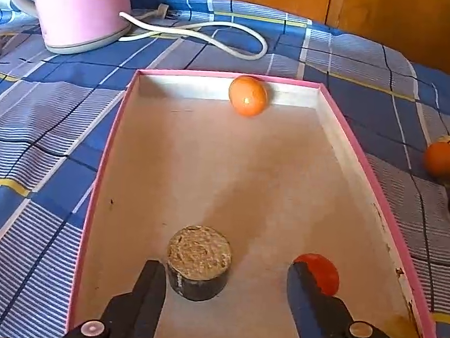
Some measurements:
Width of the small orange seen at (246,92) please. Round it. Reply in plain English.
It measures about 3 centimetres.
